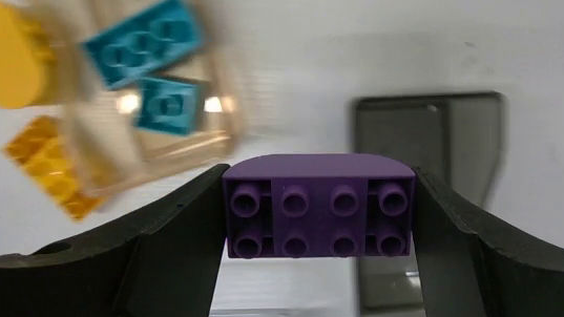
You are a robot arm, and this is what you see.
Input: Is pulling the purple rounded brick at <393, 199> to the left in the photo a way to move it away from the purple lego at <295, 205>?
Output: no
Input: If you removed whichever of the purple rounded brick at <393, 199> or the purple lego at <295, 205> is further right in the image, which would remain?
Output: the purple lego
